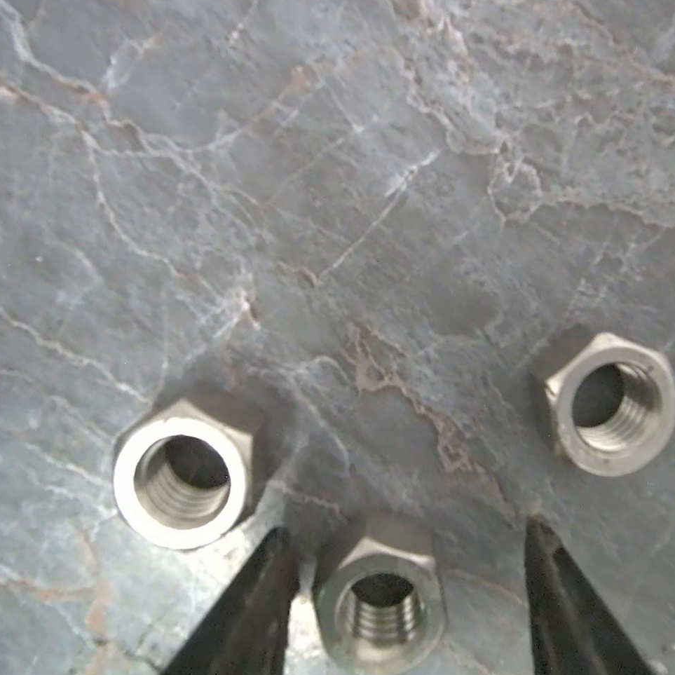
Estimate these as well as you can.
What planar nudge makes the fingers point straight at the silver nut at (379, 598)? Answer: left 0.009 m / down 0.010 m
